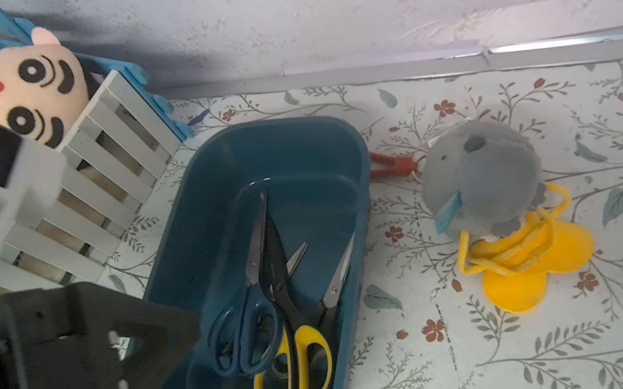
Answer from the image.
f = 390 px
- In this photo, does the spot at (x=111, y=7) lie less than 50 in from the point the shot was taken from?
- Yes.
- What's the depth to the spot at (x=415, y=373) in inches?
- 10.6 in.
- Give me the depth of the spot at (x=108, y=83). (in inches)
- 15.3 in.
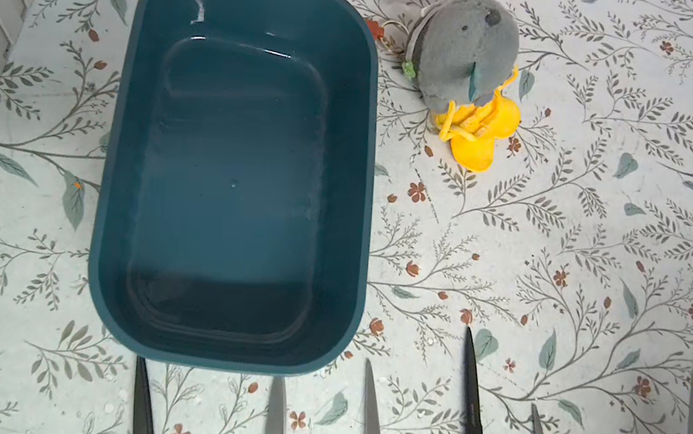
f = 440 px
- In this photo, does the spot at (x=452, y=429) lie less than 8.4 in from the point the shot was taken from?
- No.
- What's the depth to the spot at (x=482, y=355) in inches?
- 14.2 in.
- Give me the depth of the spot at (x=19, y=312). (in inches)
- 9.8 in.
